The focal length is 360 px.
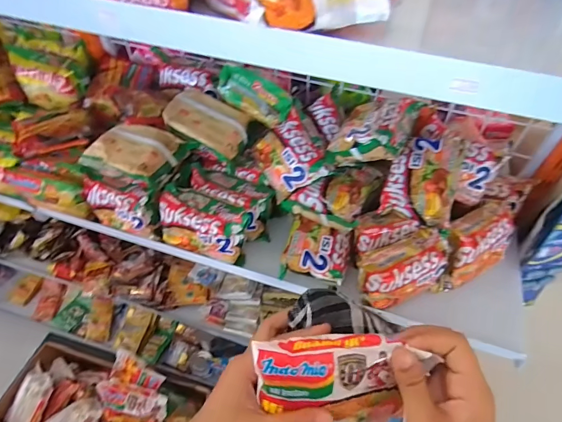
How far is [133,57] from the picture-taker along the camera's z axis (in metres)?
0.73

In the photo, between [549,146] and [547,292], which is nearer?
[549,146]

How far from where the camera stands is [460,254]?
53.8cm

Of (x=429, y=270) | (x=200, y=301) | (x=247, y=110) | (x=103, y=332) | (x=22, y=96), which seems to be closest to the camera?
(x=429, y=270)

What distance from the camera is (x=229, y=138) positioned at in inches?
23.77

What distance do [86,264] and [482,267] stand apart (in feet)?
3.15

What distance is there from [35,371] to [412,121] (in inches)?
35.39

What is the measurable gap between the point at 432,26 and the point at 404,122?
15.6cm

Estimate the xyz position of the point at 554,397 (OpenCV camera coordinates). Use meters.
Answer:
(1.082, 0.735, 1.371)

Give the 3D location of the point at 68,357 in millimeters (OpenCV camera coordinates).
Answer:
(-484, 334, 840)

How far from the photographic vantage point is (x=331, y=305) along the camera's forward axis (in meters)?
0.32

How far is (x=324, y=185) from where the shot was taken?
57.0 cm

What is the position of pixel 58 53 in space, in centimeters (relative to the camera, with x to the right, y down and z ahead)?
(-42.9, -30.5, 71.3)

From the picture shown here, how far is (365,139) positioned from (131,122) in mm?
386

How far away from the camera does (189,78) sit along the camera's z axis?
2.133 feet

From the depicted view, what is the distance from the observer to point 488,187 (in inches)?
24.13

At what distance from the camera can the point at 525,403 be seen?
1438mm

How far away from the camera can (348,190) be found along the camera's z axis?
553mm

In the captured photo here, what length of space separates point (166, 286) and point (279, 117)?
603 millimetres

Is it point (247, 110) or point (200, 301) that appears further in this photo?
point (200, 301)

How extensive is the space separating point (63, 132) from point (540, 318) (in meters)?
2.62

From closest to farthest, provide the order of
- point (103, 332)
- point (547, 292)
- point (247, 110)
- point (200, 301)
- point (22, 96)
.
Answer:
point (247, 110), point (22, 96), point (200, 301), point (103, 332), point (547, 292)

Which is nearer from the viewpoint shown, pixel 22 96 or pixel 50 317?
pixel 22 96
